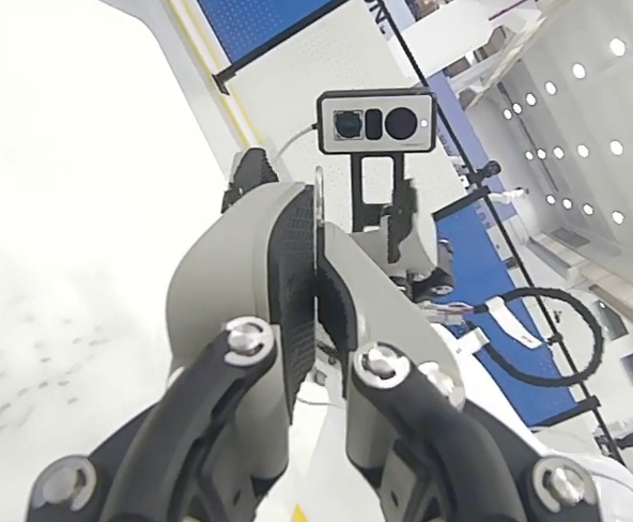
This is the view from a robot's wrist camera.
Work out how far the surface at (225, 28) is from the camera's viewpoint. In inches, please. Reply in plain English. Approximately 120.4 inches.
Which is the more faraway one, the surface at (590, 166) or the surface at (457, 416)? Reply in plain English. It would be the surface at (590, 166).
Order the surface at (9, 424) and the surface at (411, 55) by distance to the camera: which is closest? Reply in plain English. The surface at (9, 424), by the look of it.
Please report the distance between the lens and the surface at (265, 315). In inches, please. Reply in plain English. 4.2 inches from the camera.
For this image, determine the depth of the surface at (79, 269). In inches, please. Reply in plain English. 14.5 inches or so.
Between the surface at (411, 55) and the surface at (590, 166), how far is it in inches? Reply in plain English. Best guess: 189.6 inches.
